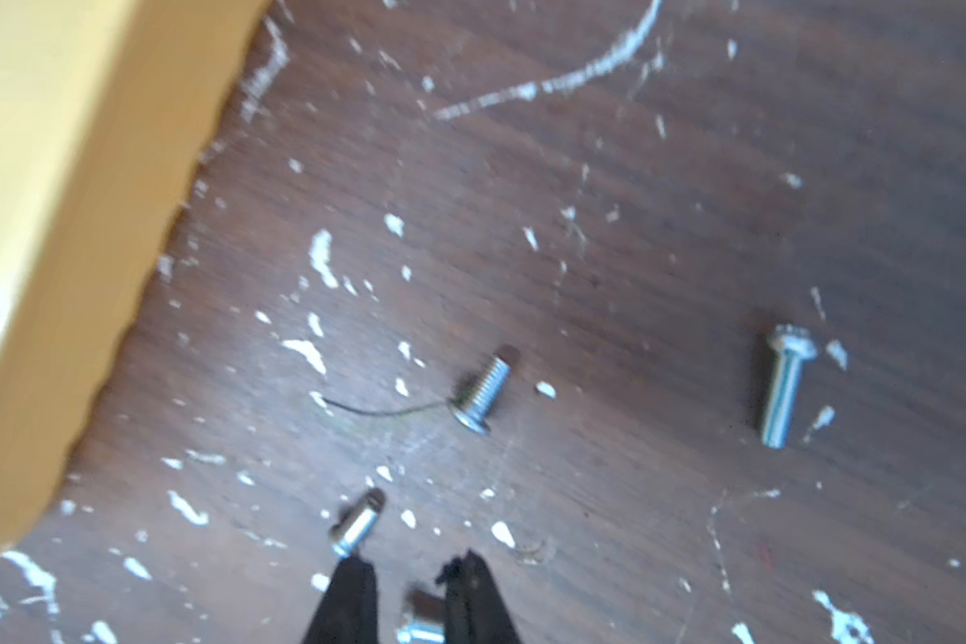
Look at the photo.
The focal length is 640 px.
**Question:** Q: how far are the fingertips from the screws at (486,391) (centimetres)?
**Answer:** roughly 5.8 cm

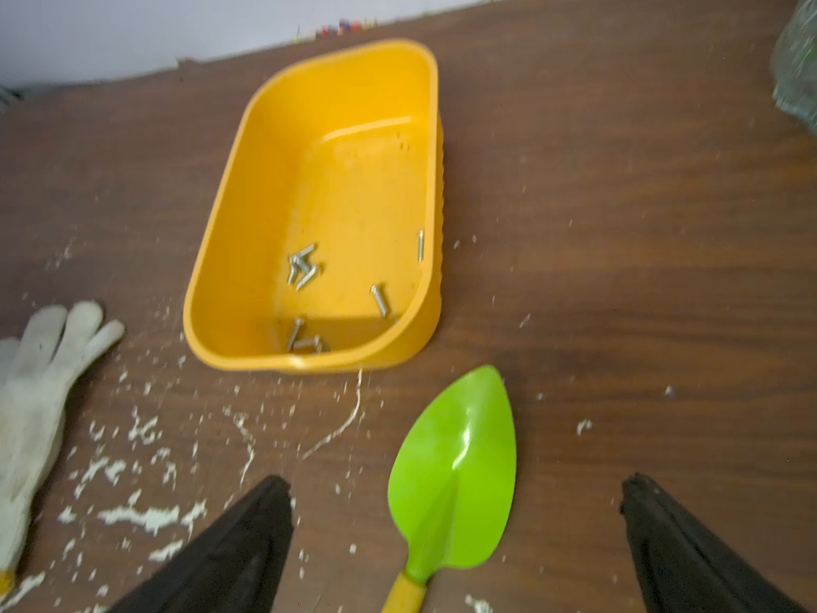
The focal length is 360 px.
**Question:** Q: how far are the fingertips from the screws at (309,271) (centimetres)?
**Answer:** roughly 24.3 cm

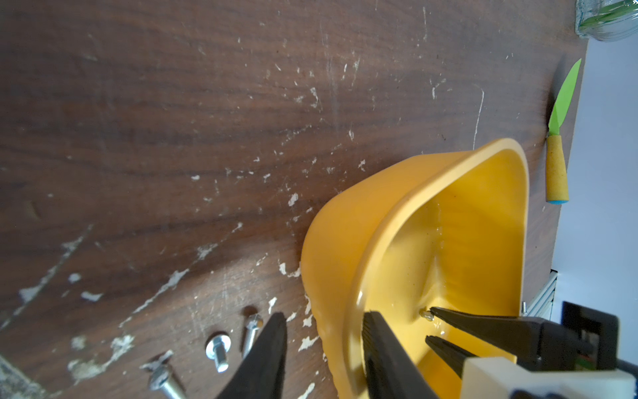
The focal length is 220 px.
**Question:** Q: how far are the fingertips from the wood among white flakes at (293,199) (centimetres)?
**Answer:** roughly 6.2 cm

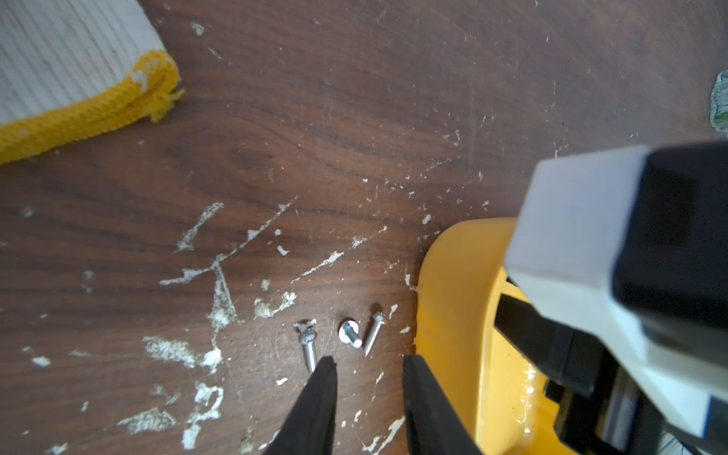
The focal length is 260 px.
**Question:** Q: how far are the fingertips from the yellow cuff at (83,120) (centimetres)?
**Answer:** roughly 12.9 cm

